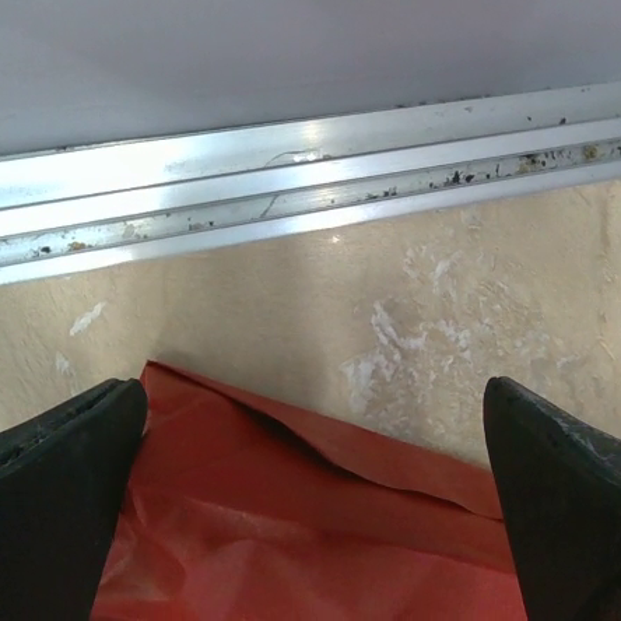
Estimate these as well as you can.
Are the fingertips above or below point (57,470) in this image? above
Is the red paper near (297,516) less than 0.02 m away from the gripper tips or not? nope
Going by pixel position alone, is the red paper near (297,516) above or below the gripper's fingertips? below
